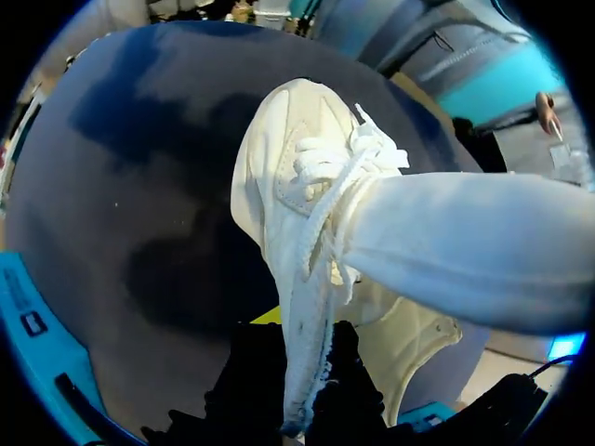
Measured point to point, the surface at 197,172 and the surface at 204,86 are 13 centimetres apart.
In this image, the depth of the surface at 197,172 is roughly 19 centimetres.
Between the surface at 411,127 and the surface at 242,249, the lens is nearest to the surface at 242,249.
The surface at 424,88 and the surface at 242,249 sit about 250 centimetres from each other.
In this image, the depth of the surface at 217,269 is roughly 19 centimetres.
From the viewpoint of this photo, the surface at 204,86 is 20 centimetres away.
